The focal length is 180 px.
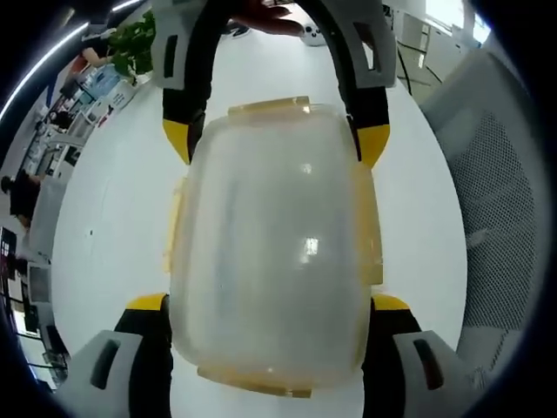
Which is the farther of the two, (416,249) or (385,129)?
(416,249)

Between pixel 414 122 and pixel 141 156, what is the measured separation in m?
0.433

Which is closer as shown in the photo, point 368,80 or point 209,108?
point 368,80

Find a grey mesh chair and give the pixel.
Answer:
(496, 200)

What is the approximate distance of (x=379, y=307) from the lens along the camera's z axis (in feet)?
0.258

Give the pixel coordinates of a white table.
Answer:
(113,226)

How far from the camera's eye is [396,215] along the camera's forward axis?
14.4 cm

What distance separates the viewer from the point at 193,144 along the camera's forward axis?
0.118m

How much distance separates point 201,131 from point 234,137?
5.0cm

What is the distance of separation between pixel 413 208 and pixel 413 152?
2.81 inches

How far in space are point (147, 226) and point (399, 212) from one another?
287 millimetres

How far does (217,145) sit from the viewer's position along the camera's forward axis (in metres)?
0.167

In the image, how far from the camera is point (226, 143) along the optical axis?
167 millimetres

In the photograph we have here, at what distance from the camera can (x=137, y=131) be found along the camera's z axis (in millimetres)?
296

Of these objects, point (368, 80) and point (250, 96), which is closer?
point (368, 80)

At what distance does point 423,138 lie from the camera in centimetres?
16.3

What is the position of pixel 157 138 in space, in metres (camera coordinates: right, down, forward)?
(-0.205, -0.126, 0.257)

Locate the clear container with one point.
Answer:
(274, 244)

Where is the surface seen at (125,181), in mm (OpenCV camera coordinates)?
(-264, -52, 244)

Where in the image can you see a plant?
(135,42)

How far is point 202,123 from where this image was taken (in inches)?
4.52
